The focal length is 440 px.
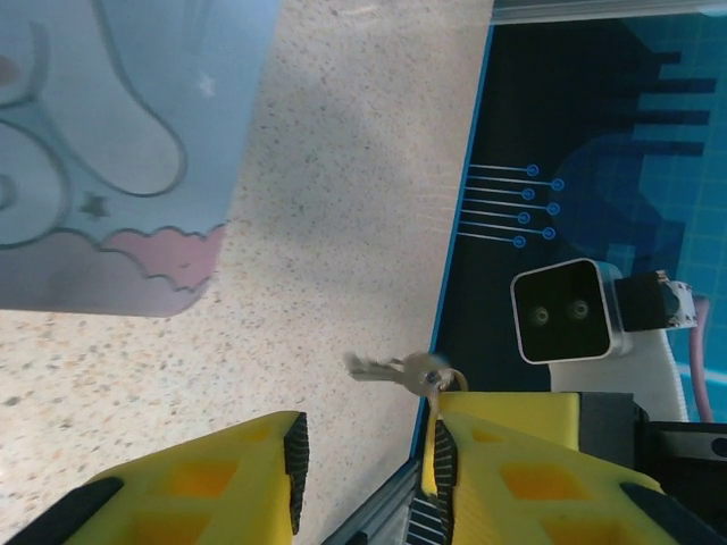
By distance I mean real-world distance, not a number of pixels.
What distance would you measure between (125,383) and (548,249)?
0.605m

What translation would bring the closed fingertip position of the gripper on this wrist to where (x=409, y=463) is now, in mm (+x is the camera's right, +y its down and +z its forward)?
(67, 252, 563)

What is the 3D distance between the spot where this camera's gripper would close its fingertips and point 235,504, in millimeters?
40

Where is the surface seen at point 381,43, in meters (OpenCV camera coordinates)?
(0.014, -0.182, 0.351)

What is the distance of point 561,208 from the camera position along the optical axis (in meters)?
0.653

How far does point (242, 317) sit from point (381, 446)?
33.5 centimetres

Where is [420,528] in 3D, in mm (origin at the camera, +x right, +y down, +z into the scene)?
(90, 403, 688)

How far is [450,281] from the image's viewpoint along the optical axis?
28.04 inches

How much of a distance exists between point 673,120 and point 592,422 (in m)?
0.651

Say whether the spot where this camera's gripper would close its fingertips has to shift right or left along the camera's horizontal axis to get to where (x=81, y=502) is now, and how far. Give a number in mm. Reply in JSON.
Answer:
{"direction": "left", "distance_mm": 38}

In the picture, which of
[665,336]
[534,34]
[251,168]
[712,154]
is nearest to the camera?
[665,336]

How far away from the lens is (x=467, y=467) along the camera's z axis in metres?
0.067

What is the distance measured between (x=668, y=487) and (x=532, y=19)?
2.363ft

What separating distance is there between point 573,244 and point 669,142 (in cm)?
18.5

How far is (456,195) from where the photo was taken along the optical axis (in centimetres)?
63.6

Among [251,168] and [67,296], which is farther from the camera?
[251,168]

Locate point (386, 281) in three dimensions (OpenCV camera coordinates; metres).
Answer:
(0.024, 0.009, 0.448)

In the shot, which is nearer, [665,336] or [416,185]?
[665,336]

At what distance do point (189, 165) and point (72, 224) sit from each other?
32 millimetres

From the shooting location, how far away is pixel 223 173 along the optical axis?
0.392 ft

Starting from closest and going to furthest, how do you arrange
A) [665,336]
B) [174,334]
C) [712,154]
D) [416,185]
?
[665,336] < [174,334] < [416,185] < [712,154]

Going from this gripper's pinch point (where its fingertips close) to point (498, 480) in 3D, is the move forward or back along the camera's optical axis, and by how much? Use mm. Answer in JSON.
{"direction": "back", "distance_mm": 29}

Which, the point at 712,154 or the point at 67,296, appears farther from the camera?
the point at 712,154

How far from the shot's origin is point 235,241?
239 millimetres

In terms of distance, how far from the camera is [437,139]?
0.520 m

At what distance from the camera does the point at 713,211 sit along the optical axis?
57.5 cm

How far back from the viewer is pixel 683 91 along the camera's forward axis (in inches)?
23.63
